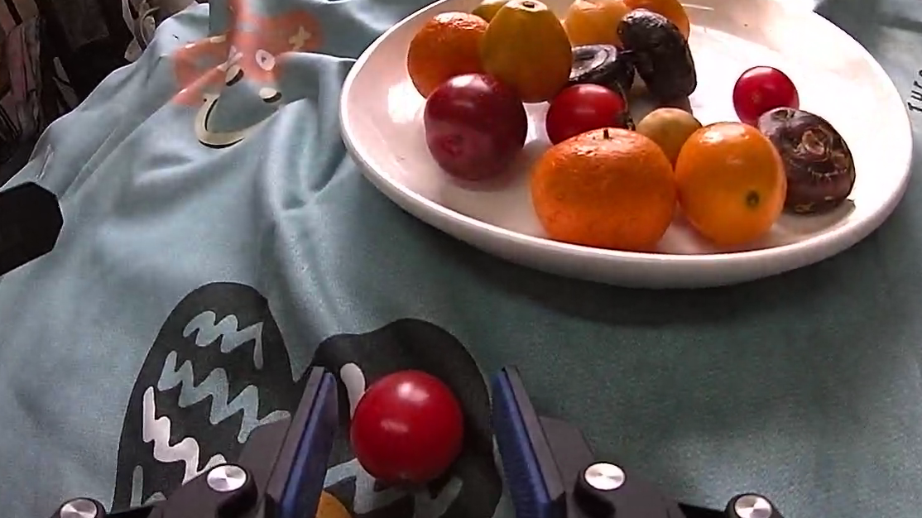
(1) Checking: how far is the small round red tomato from my camera right now? A rough figure will do. Reply in plain English.
Solution: Looks like 115mm.
(2) is the small round red tomato thinner than 12mm across
True or false?
Solution: false
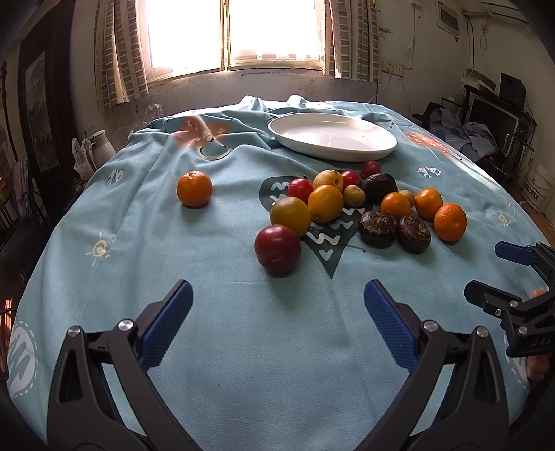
(3) Checking: how far is the yellow-green fruit from my camera right now? A rough figure will do. Reply in plain English.
Solution: Looks like 194mm.
(4) is the dark red plum thinner than 60mm across
True or false?
Solution: true
